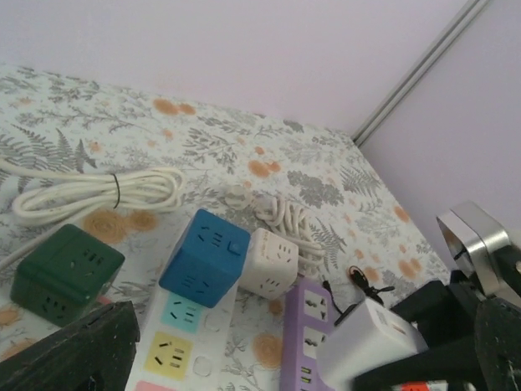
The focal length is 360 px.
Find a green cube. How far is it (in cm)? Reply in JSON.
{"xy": [67, 271], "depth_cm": 27.5}
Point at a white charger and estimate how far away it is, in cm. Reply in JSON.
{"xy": [269, 275], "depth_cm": 40.9}
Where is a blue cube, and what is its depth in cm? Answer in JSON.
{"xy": [205, 264], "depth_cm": 31.5}
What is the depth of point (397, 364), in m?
0.20
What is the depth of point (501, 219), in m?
0.74
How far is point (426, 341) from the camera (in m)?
0.25
